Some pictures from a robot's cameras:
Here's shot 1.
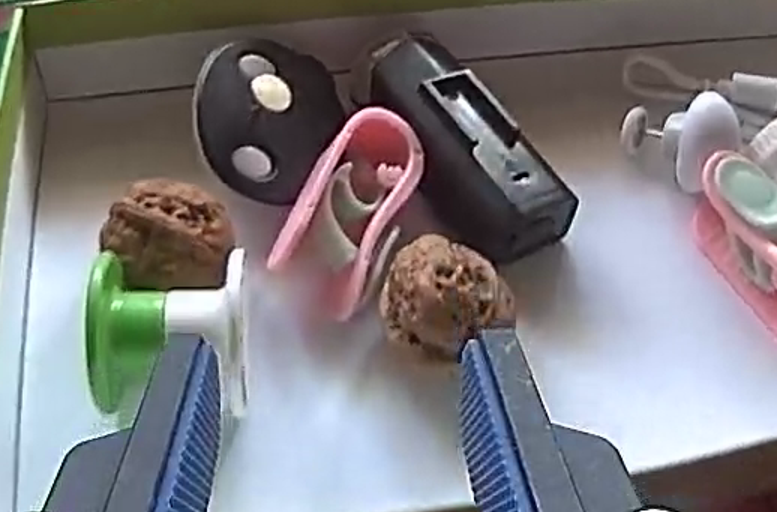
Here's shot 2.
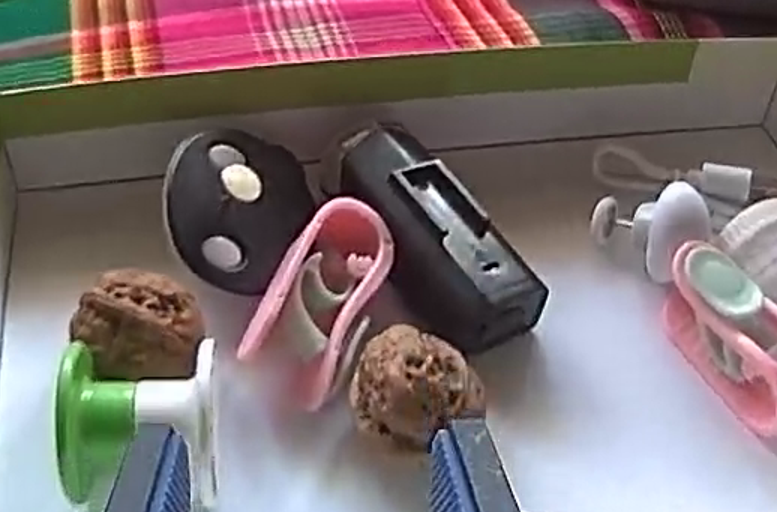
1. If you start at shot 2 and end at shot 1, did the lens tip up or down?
down
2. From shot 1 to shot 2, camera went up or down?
up
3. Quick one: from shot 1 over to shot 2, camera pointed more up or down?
up
